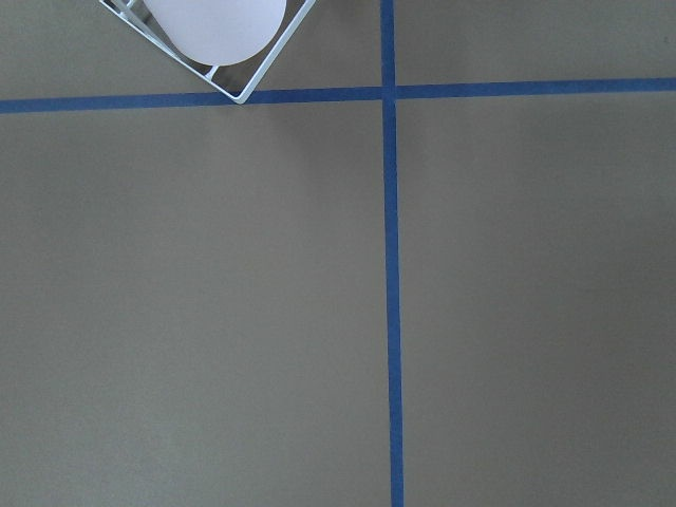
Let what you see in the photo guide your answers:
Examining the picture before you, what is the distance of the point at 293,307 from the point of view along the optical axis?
1.245 feet

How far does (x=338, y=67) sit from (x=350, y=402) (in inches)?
10.09

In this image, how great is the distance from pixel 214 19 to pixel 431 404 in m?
0.30

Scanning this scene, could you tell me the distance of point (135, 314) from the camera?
383mm

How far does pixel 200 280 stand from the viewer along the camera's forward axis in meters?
0.38

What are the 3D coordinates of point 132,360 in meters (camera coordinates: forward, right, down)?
(0.385, -0.161, 0.082)

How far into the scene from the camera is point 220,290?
0.38 m

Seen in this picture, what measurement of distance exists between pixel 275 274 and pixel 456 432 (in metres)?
0.19

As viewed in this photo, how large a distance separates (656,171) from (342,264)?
244mm

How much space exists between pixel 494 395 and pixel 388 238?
14.7 cm

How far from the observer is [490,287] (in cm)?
37.5

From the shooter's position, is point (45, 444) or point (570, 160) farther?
point (45, 444)

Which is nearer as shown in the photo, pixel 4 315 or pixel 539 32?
pixel 539 32

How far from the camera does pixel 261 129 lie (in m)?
0.37

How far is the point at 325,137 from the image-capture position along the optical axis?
370 mm

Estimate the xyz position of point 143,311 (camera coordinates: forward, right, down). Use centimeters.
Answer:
(38.2, -15.2, 4.3)

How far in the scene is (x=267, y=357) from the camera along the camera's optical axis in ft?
1.25

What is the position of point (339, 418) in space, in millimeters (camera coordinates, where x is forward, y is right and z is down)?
(384, 1, 127)

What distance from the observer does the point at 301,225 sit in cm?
37.5

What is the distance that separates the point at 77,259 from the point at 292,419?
0.684ft

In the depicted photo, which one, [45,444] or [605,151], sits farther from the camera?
[45,444]
